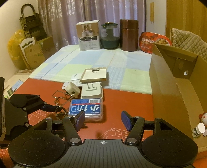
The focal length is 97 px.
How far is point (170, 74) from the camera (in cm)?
13.4
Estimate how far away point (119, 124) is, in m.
0.215
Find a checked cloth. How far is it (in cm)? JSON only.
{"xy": [90, 60], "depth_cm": 46.2}
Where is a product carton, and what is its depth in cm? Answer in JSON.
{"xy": [89, 37], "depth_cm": 51.4}
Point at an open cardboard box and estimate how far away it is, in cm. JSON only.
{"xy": [174, 90], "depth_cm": 11.6}
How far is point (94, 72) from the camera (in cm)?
35.1
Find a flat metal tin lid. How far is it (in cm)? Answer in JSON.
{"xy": [94, 75], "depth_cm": 33.1}
